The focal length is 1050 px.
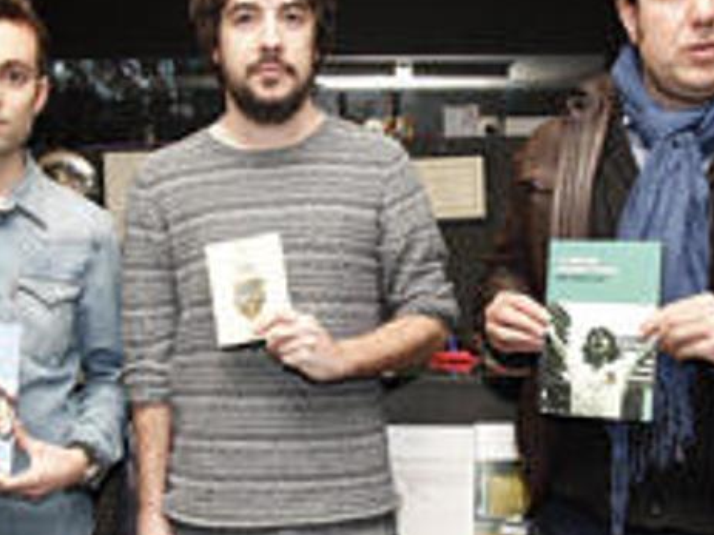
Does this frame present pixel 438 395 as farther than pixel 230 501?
Yes

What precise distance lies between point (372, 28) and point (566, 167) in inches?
180

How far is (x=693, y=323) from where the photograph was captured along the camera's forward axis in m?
1.52

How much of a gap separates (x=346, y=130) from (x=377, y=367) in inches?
16.9

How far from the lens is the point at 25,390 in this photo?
1.79m

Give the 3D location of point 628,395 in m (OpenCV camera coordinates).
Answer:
(0.41, 0.19, 1.60)

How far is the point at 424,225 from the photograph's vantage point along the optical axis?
1.82 metres

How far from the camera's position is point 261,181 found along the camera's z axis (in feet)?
5.81

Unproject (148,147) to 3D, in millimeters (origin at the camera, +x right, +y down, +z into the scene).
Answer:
(-567, -328, 2859)

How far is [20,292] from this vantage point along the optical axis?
180cm

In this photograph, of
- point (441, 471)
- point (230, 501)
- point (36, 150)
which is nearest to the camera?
point (230, 501)

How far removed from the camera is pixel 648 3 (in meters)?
1.65

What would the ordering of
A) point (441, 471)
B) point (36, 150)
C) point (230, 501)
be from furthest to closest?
1. point (36, 150)
2. point (441, 471)
3. point (230, 501)

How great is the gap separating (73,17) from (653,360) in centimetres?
523

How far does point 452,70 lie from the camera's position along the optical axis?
620 centimetres

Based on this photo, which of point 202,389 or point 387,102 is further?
point 387,102

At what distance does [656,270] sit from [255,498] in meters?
0.72

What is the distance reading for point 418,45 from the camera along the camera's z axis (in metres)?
6.10

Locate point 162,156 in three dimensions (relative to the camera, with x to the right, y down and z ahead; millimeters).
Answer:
(-341, -195, 1843)

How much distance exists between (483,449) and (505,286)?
25.5 inches

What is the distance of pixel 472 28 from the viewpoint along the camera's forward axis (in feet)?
20.1

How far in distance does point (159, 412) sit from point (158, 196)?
369 mm

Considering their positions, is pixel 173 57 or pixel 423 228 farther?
pixel 173 57
